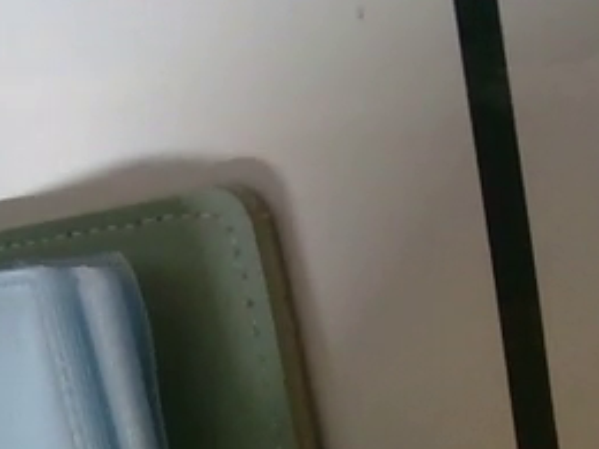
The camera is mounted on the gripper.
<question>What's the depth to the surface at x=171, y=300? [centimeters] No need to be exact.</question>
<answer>I'd say 10cm.</answer>
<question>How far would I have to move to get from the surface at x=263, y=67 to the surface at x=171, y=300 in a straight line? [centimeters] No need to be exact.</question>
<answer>I'd say 3cm.</answer>
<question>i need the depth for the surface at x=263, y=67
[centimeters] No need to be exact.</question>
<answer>The surface at x=263, y=67 sits about 9cm away.</answer>
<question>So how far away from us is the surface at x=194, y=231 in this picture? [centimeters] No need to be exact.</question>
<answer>10cm from the camera.</answer>
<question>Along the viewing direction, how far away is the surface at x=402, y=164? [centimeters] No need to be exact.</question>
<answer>I'd estimate 8cm.</answer>
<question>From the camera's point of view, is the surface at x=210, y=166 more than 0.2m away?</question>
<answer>No.</answer>
